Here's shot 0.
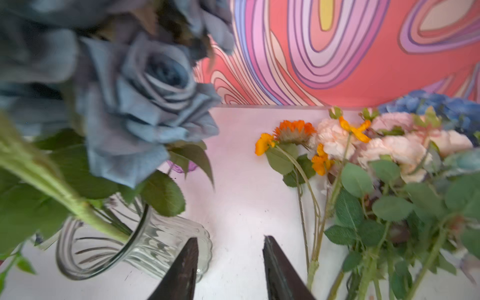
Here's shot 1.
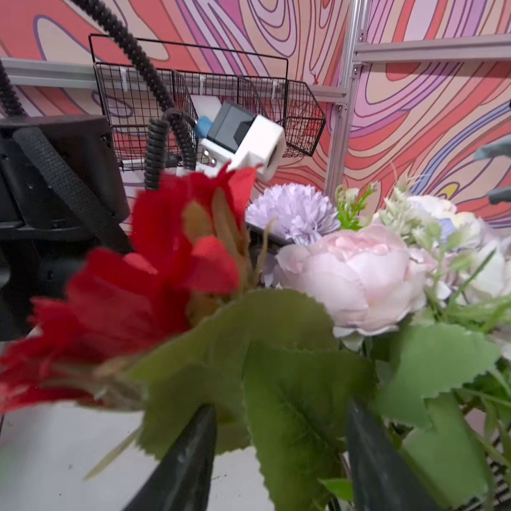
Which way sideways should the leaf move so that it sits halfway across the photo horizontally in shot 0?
right

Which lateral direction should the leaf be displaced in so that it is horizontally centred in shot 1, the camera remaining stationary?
left

